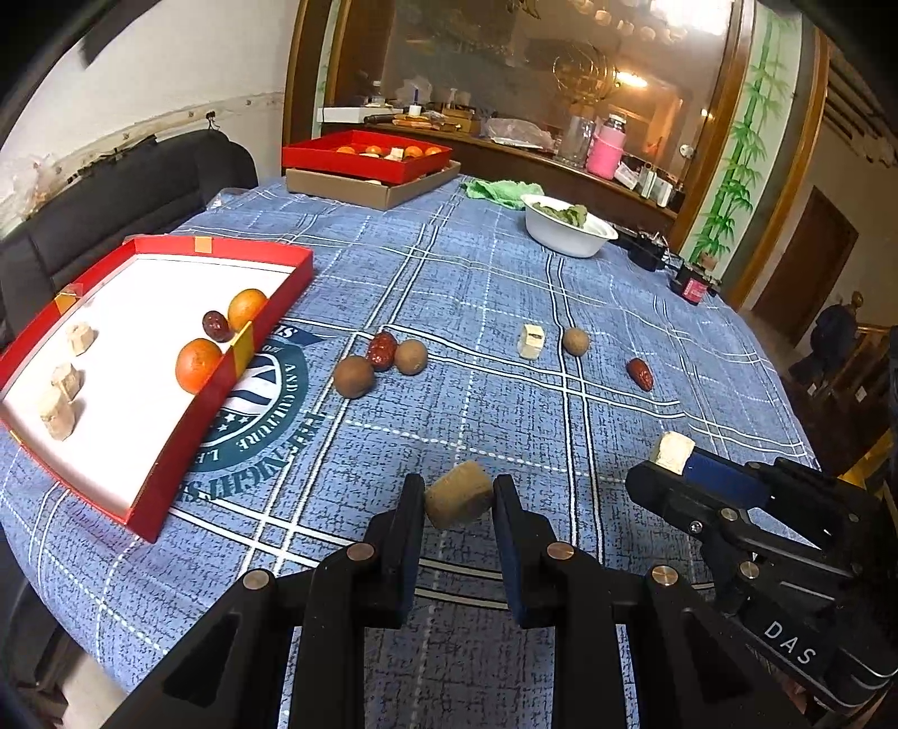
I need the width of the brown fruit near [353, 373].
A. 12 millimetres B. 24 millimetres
B.
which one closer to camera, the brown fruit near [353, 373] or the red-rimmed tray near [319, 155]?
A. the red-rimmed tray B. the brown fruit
B.
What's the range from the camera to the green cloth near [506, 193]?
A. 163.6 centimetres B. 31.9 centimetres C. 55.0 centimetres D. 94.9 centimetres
C.
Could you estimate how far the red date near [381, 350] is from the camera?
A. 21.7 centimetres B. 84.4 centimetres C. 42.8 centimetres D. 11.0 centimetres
A.
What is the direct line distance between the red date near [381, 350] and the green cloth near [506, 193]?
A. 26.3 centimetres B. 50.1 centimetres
B.
